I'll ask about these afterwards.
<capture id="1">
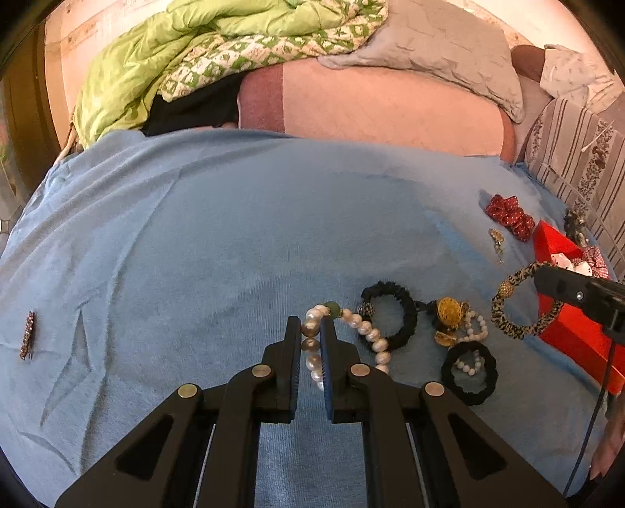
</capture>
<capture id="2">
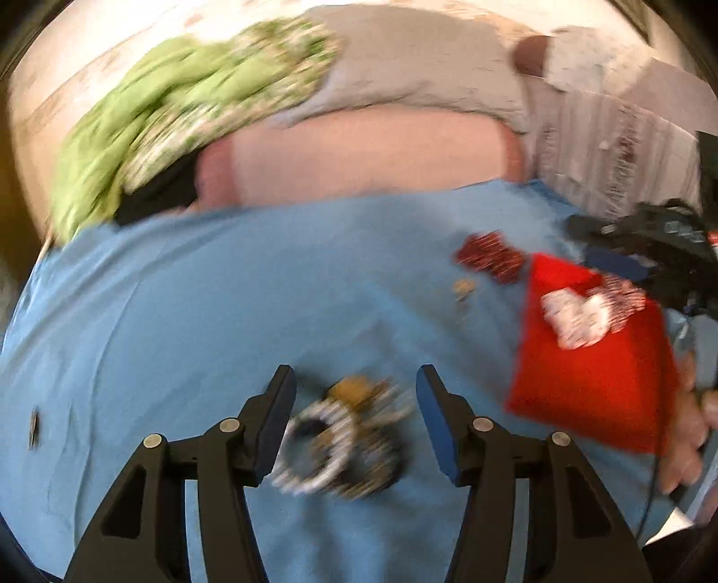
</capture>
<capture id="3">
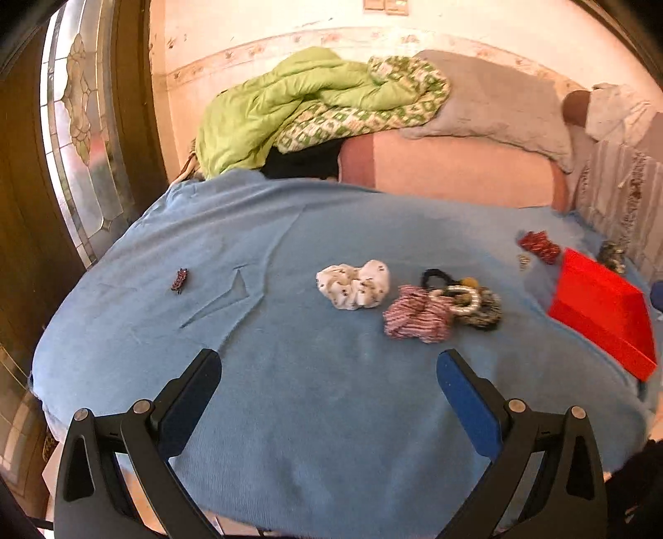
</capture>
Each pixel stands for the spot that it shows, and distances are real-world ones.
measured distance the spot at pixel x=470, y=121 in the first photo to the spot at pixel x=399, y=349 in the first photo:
635 mm.
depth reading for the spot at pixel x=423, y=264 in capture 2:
350 mm.
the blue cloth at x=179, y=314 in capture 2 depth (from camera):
287 mm.
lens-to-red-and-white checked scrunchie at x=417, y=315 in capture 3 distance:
254 mm.
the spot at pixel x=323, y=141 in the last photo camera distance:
671 mm.
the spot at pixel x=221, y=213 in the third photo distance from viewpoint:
521 mm.
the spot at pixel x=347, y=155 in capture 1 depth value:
385 mm.
